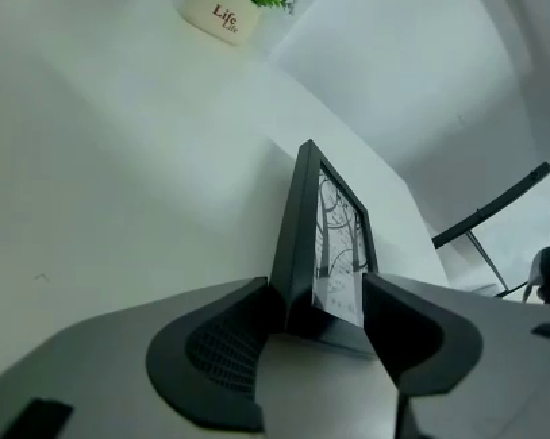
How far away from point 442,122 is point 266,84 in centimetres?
61.1

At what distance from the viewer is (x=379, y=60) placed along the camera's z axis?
399 millimetres

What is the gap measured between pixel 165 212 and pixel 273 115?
0.179m

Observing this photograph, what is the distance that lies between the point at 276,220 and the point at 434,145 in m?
0.719

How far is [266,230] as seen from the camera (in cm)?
13.6

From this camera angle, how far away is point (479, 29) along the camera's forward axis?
22.8cm

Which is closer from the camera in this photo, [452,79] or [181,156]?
[181,156]

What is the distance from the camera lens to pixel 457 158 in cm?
54.9

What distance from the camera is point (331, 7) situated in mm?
325

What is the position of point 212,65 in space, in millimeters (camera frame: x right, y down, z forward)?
(-80, -172, 194)

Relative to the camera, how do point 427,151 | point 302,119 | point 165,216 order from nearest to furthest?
point 165,216
point 302,119
point 427,151

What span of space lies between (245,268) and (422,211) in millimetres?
938

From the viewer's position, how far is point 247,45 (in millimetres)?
296

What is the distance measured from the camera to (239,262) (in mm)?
113

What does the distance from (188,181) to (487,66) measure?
82.0 cm

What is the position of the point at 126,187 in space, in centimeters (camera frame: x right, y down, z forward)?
(-7.4, -1.3, 9.3)

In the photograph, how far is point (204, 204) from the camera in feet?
0.383

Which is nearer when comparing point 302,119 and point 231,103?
point 231,103

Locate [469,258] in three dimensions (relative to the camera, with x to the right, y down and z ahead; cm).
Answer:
(123.1, 32.5, 97.8)

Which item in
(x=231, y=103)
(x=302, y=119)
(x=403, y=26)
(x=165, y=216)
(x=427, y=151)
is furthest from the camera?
(x=427, y=151)

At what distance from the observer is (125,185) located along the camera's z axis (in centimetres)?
9.3

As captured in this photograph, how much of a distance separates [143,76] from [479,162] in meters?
0.990

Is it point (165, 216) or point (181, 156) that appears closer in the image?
point (165, 216)
